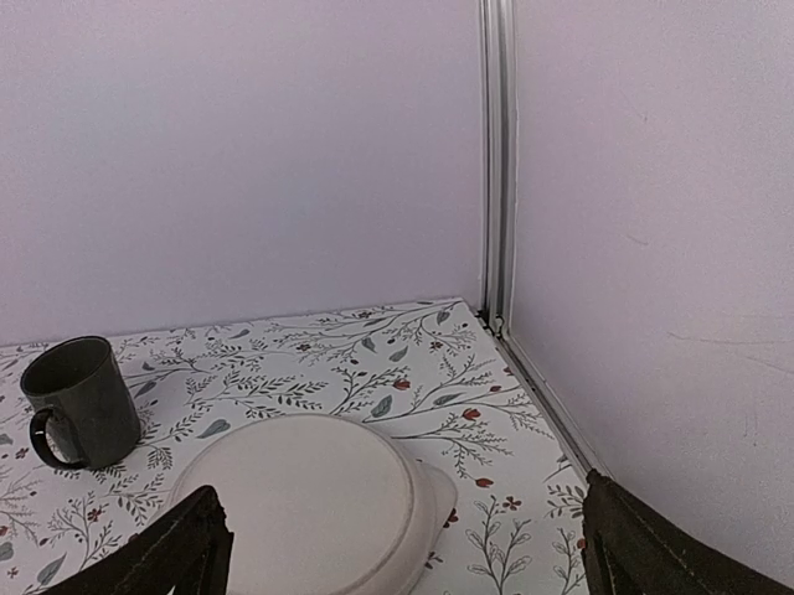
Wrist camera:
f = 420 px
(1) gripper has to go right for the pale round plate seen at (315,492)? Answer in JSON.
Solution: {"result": false}
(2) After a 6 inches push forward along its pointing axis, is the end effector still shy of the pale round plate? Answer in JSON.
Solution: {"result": false}
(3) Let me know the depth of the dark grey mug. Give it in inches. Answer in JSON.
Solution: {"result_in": 10.0}
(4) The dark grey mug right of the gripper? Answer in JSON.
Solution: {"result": false}
